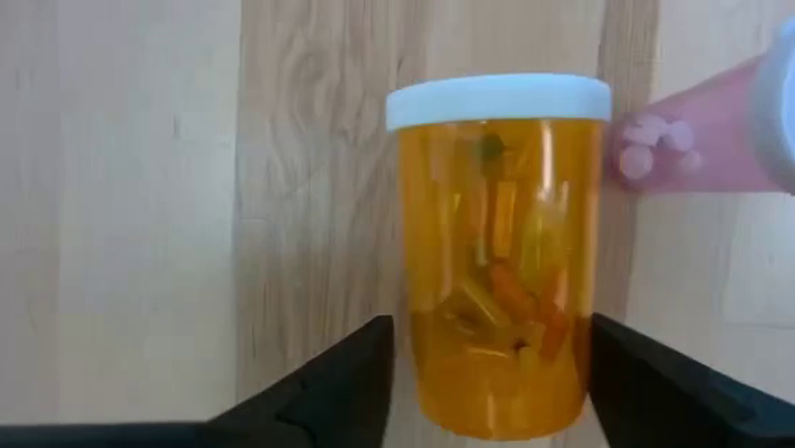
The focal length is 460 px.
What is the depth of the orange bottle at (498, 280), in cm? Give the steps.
Real span ~ 7.0 cm
Endpoints: (498, 74), (498, 440)
Span in pixels = 440 - 74 = 366 px
Depth = focal length * real span / span in pixels = 460 * 7.0 / 366 = 8.8 cm
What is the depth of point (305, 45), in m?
0.11
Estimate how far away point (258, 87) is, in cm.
11.1
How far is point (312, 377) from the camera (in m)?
0.07
